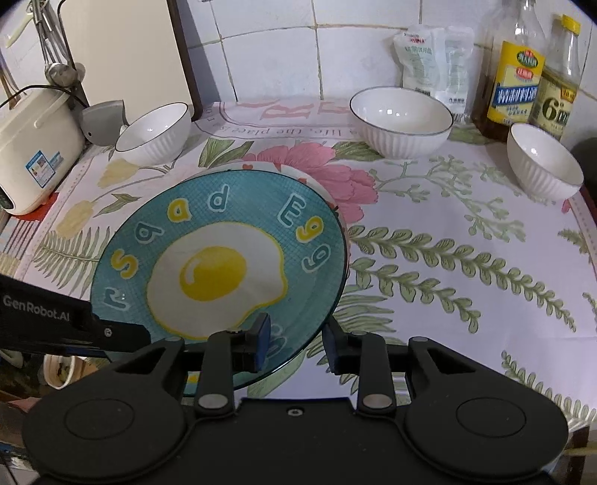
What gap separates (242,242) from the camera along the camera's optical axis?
208mm

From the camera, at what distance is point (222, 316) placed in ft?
0.594

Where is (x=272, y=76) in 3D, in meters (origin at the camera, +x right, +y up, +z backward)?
(-0.035, 0.294, -0.378)

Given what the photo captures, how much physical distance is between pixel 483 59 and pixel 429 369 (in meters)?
0.440

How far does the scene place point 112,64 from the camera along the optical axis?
322 millimetres

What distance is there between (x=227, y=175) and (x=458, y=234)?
0.712ft

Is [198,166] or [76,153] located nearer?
[198,166]

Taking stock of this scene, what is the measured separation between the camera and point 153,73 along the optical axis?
13.33 inches

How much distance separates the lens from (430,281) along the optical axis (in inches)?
8.32

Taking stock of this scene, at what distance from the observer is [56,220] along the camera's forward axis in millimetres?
346

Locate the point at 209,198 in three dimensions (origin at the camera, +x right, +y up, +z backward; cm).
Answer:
(-7.0, 5.0, -22.0)

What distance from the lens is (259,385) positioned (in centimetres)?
18.7

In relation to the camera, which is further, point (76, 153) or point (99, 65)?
point (76, 153)

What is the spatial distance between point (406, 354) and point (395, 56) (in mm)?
408

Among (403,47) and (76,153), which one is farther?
(76,153)

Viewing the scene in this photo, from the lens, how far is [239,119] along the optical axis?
0.386m

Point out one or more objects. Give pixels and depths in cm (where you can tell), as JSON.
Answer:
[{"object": "white pouch", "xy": [433, 56], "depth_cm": 26.0}, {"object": "white rice cooker", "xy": [33, 149]}]

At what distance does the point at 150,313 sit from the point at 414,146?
10.89 inches
